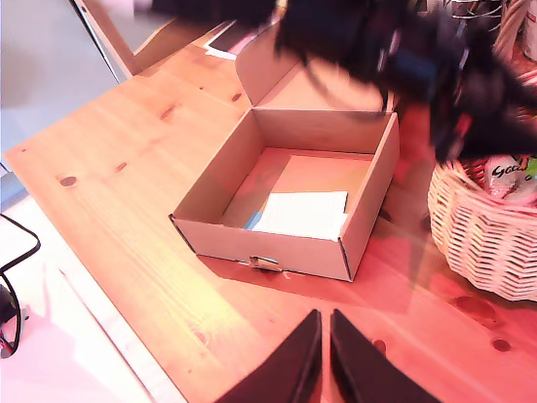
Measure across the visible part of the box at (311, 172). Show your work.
Real size ~ 21.0 cm
Opposite edges: (228, 137), (381, 203)
Size in pixels = sqrt((381 - 228)**2 + (203 - 137)**2) = 167 px
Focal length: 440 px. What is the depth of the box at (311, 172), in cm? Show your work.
Depth = focal length * real size / size in pixels = 440 * 21.0 / 167 = 55.3 cm
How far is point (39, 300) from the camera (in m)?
0.52
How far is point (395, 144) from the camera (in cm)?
53.5
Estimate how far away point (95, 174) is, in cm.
68.6
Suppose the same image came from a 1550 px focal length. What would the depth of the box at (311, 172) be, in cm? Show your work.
Depth = focal length * real size / size in pixels = 1550 * 21.0 / 167 = 194.9 cm
